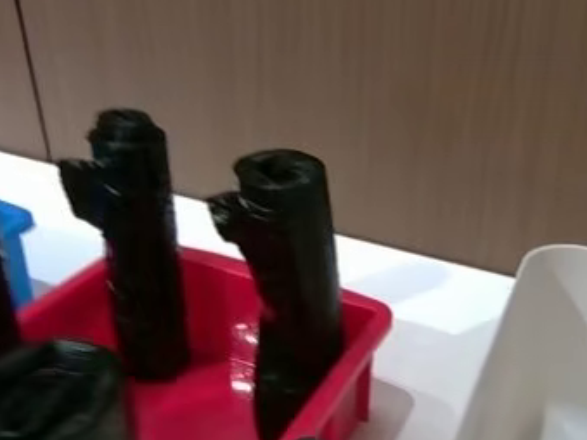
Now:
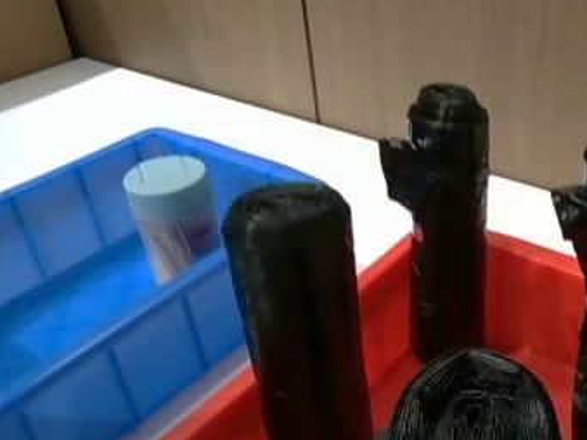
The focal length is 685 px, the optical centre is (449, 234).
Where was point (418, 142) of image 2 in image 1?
[97, 162]
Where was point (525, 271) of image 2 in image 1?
[223, 283]
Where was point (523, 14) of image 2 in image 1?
[241, 54]
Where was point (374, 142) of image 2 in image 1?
hidden
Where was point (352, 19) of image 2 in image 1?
[76, 55]
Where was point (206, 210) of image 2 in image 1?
out of view
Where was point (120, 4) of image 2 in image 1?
out of view
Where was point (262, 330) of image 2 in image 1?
out of view
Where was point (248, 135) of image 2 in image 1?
out of view
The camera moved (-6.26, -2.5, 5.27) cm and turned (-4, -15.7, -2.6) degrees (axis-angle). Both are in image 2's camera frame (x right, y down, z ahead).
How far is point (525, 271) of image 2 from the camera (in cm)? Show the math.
Same point in image 1: (223, 283)
Lens distortion: small
Without the rotation = (223, 283) rotated by (4, 15.7, 2.6) degrees = (418, 228)
Disparity in x = 418 - 525 = -107 px
Pixels from centre = 418 - 449 = -31 px
Depth = (focal length * move right - pixels from centre * move ahead) / disparity = (685 * (-6.26) - (-31) * 5.27) / (-107) = (-4288.1 - (-163.37)) / (-107) = -4124.73 / (-107) = 38.5 cm
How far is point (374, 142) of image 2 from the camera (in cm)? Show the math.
Same point in image 1: hidden, so can't triangulate
Depth: about 65.0 cm
